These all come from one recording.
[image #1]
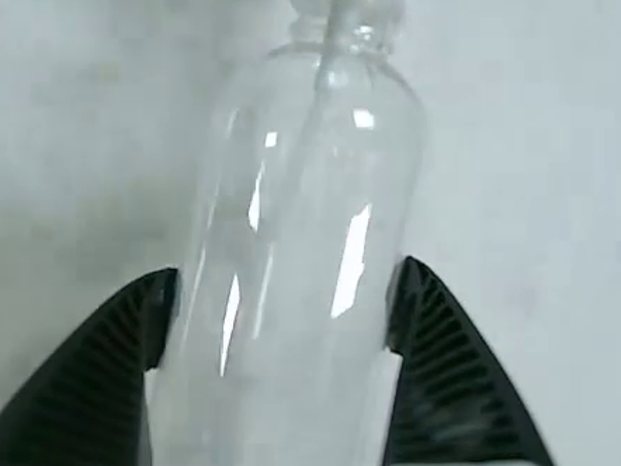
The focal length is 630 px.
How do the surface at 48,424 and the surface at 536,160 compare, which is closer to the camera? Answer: surface at 48,424
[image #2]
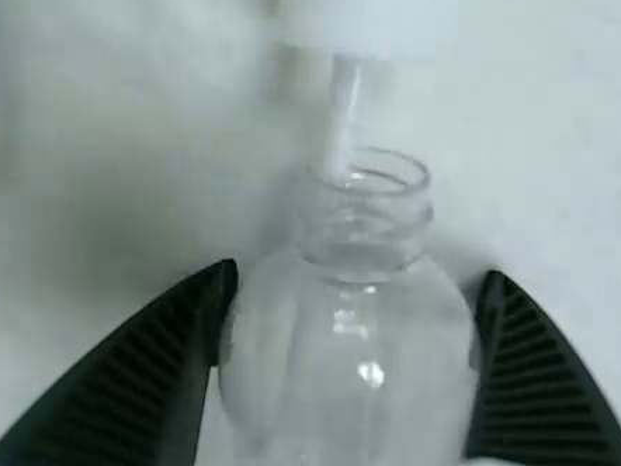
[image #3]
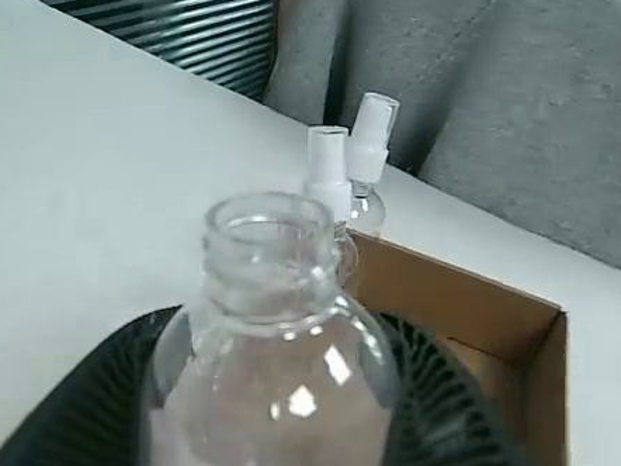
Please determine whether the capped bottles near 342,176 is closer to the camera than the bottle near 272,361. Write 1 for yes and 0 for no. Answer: 0
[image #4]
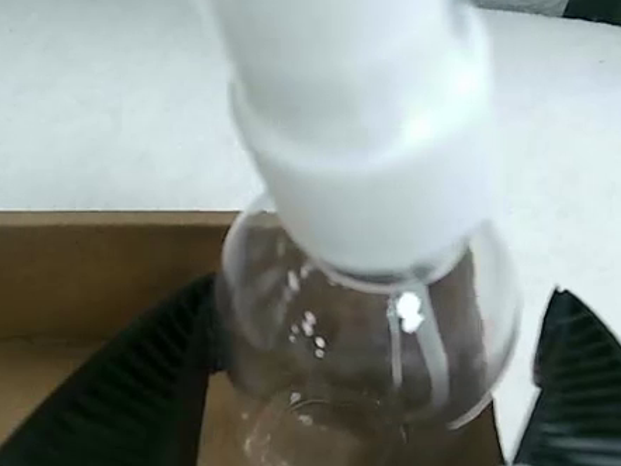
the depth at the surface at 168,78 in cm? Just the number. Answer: 24.5
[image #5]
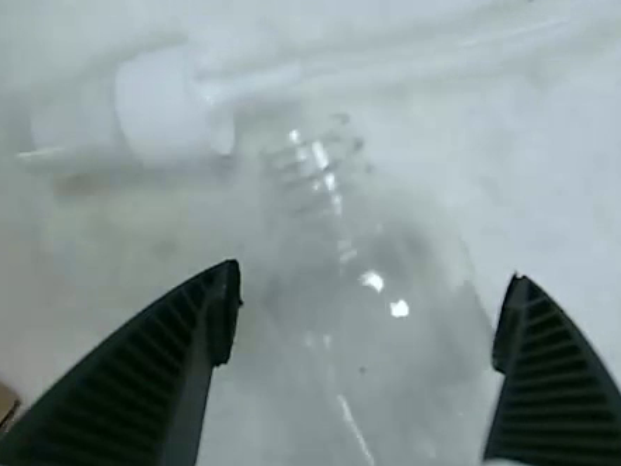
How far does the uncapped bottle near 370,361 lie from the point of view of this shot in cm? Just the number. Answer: 16.2
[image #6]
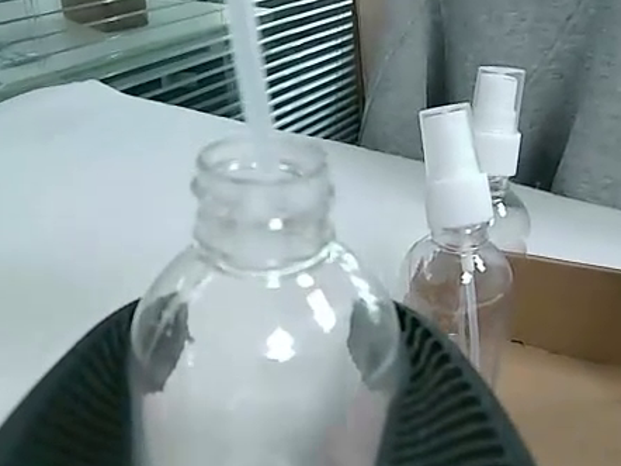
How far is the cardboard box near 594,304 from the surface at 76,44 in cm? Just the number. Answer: 74.4
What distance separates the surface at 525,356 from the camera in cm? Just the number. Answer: 33.1
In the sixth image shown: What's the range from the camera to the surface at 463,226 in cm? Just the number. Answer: 23.0
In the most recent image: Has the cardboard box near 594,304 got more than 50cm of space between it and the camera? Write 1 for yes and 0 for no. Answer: 0
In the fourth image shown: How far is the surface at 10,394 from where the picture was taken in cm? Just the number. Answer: 16.0
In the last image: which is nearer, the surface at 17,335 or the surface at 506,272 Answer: surface at 506,272
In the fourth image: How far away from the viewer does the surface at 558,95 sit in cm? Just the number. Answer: 25.3
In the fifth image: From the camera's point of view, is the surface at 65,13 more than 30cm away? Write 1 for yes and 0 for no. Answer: 0
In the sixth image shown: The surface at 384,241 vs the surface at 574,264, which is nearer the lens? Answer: surface at 574,264
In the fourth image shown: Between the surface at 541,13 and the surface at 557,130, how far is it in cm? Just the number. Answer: 7.5
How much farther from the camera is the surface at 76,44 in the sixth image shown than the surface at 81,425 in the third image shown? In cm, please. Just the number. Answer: 74.3
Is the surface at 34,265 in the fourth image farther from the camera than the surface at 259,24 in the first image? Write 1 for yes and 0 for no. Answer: 0
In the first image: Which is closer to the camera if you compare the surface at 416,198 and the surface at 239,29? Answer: surface at 239,29
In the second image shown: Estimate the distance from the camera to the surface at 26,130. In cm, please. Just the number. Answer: 12.6
